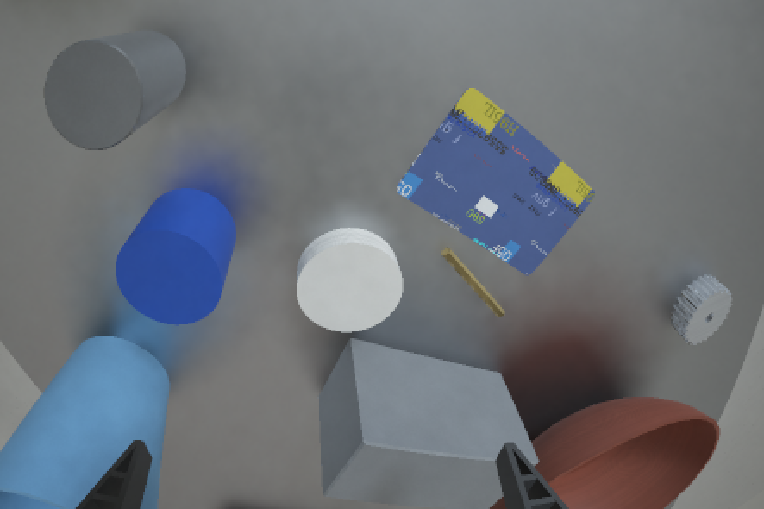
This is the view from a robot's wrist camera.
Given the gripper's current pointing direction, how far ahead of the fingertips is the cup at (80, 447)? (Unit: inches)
0.8
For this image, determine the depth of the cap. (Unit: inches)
7.6
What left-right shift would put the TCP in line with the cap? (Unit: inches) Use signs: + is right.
0.4
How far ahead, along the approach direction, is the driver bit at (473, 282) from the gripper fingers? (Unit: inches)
4.0
